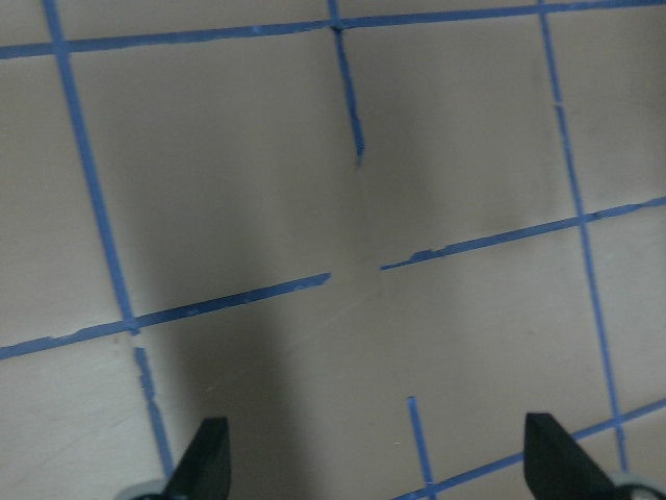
Prompt: How far is the spot at (36, 447) from me, looking through this camera, in m?
Response: 0.405

Prompt: Give the depth of the spot at (318, 149) relative to the camera. Use m.
Response: 0.466

Prompt: Find the distance between the spot at (367, 260) and the camera. Use m.
Response: 0.482

Prompt: From the camera, how far is the spot at (292, 306), in m?
Response: 0.462

Prompt: please estimate depth for the spot at (459, 381)
Use m.
Response: 0.513

Prompt: I want to know how far the spot at (352, 304) is from the camera. Use m.
Response: 0.478

Prompt: I'd like the distance from the camera to the spot at (360, 380). Use m.
Response: 0.482

